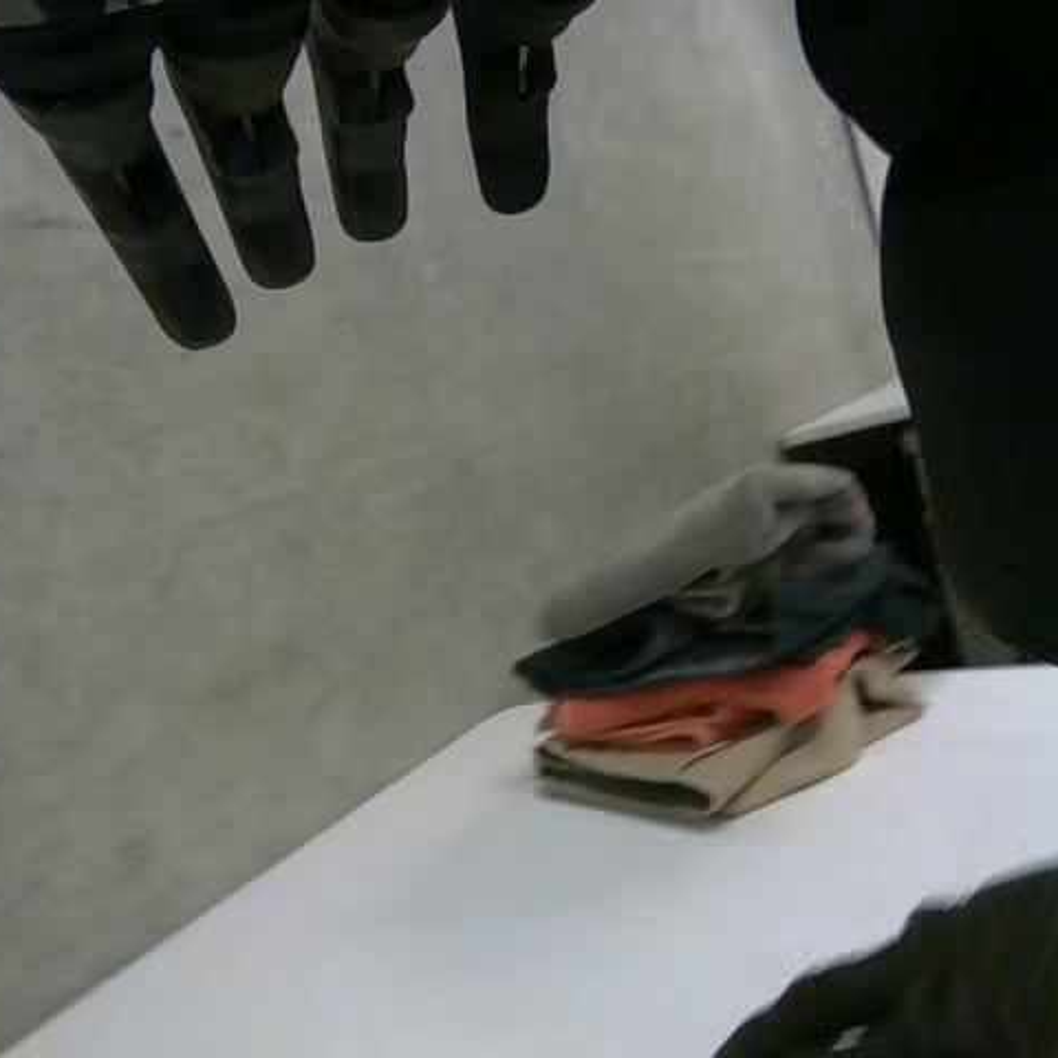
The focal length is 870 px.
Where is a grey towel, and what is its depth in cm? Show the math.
Pixel: (801, 516)
Opposite edges: (541, 627), (859, 490)
Apparent span = √((859 − 541)² + (627 − 490)²) = 346 px
True span ≈ 24.9 cm
Distance from the camera = focal length × true span / apparent span = 870 × 24.9 / 346 = 62.6 cm
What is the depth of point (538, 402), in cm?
114.5
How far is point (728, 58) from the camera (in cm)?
183.8
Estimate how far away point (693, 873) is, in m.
0.52
